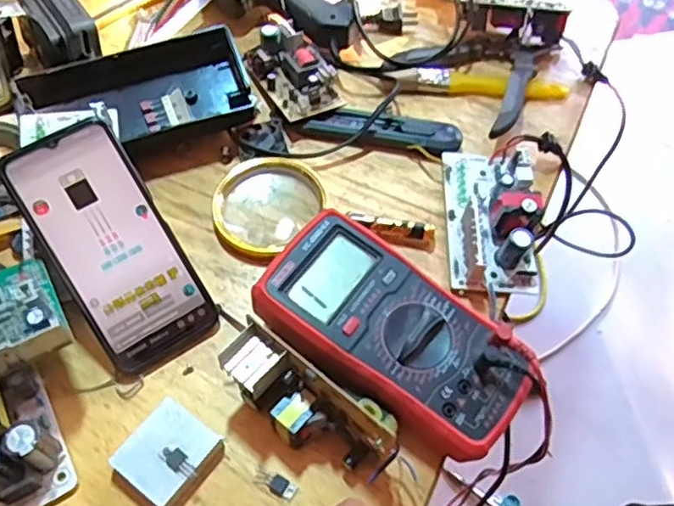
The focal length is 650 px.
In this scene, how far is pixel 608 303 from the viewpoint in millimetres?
1089

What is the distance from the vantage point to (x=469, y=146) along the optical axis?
0.554 meters

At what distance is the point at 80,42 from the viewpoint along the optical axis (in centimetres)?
52.5

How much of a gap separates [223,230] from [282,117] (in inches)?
4.61

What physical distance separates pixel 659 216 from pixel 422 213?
844 mm

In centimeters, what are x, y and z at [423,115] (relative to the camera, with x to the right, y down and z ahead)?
(7.6, -12.1, 56.9)

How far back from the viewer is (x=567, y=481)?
948mm

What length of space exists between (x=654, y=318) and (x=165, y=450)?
36.88 inches

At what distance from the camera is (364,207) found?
1.709 ft

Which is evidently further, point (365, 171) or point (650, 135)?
point (650, 135)

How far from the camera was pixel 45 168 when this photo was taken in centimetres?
43.2

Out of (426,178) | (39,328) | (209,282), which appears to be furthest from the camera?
(426,178)

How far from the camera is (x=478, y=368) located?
411mm

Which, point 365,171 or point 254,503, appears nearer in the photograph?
point 254,503

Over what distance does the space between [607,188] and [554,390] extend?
42.1 centimetres

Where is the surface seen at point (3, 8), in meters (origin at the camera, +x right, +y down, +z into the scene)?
(-0.271, -0.199, 0.531)

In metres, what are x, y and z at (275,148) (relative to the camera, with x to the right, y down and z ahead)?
(-0.050, -0.086, 0.535)

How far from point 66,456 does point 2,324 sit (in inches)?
3.64

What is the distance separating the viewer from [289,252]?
436 millimetres

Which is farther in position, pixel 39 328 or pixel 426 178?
pixel 426 178

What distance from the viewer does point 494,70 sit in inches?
23.63

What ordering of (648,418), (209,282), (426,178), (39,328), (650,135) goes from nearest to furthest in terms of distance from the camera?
(39,328) < (209,282) < (426,178) < (648,418) < (650,135)

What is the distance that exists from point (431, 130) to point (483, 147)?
5.0cm
